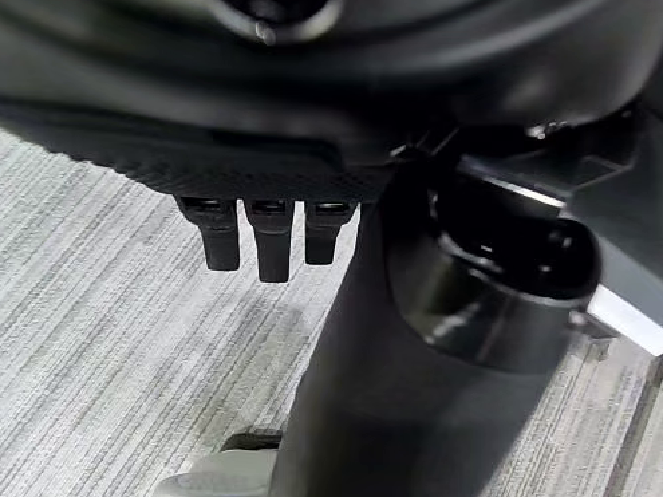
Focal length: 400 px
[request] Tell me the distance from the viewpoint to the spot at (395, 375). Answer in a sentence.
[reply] Relative to the camera, the spot at (395, 375) sits at a depth of 7.4 centimeters.
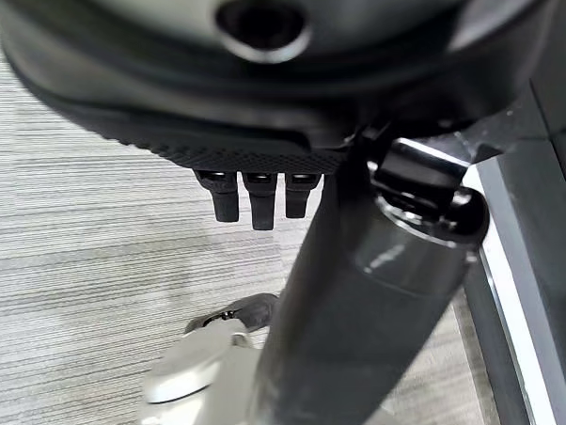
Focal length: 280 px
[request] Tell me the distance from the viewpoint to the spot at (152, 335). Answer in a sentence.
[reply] Relative to the camera, the spot at (152, 335) sits at a depth of 53.8 centimeters.
